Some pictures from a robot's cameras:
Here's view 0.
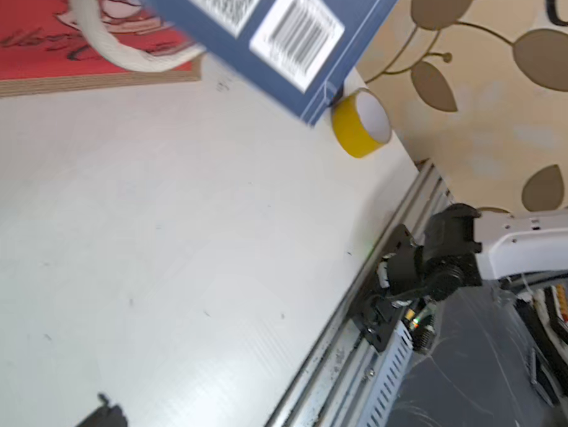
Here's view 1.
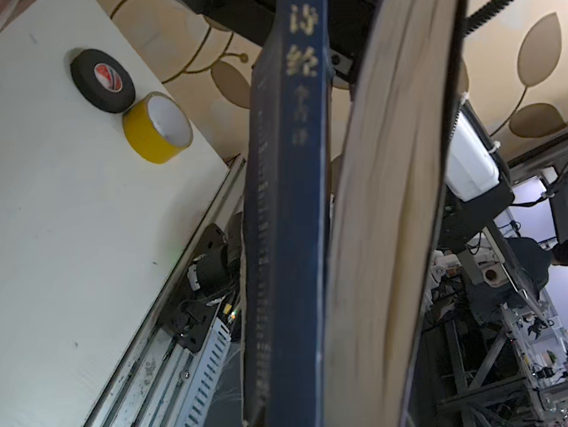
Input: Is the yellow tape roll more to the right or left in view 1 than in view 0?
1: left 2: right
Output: 1
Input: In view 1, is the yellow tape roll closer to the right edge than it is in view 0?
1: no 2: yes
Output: 1
